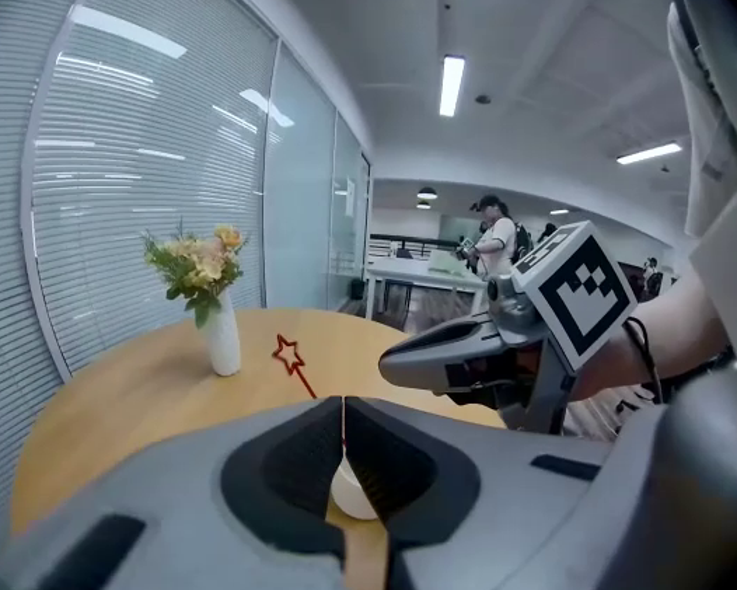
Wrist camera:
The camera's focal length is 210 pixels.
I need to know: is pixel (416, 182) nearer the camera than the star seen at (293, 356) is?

No

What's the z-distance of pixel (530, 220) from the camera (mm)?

Around 4366 millimeters

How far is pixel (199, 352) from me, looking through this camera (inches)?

Around 18.1 inches

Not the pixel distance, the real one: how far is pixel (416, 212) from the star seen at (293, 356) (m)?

Around 5.098 meters

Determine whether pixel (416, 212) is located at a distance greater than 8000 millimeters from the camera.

No

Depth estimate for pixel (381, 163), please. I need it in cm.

Around 367.6 centimeters

